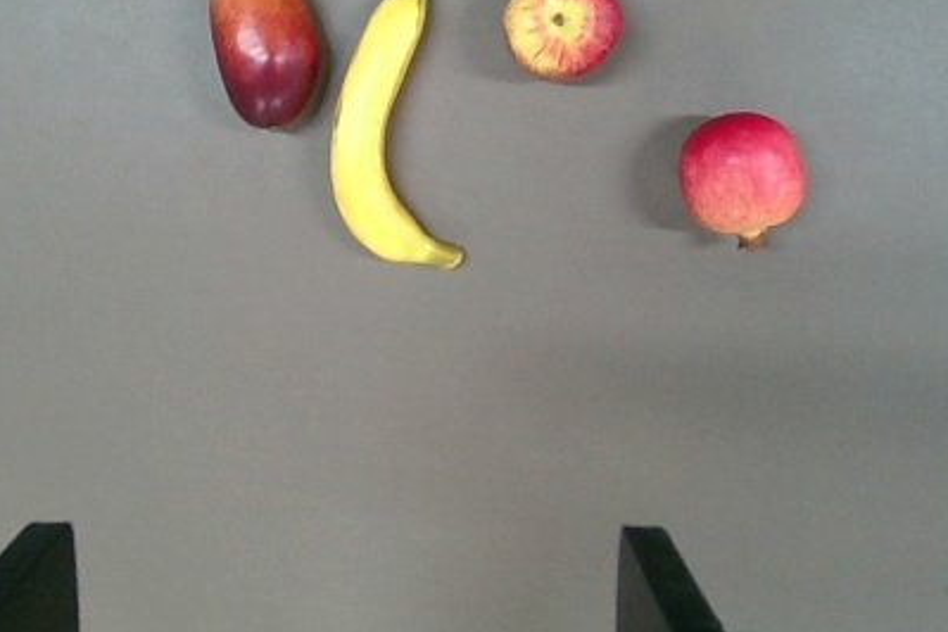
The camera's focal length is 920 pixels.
forward fingertip travel left to the small red apple at (x=564, y=20) (centimeters): 40.8
the small red apple at (x=564, y=20) lateral offset from jaws (centimeters): 10.6 right
vertical aim offset for the small red apple at (x=564, y=20), gripper frame (centimeters): 15.2 up
